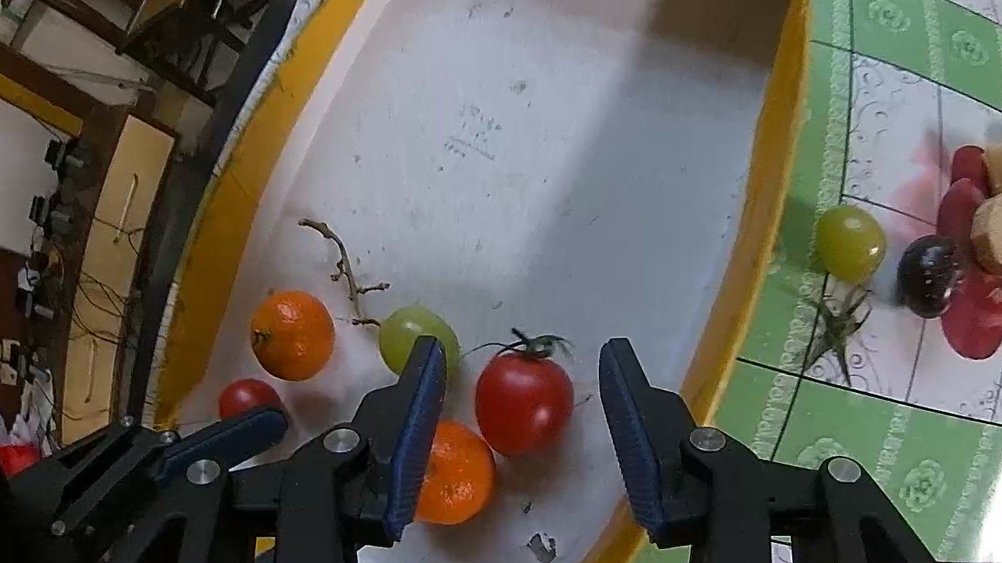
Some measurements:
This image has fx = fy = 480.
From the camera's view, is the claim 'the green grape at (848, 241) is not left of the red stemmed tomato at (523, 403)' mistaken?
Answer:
No.
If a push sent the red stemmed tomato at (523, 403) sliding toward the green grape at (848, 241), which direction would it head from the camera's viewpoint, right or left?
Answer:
Right.
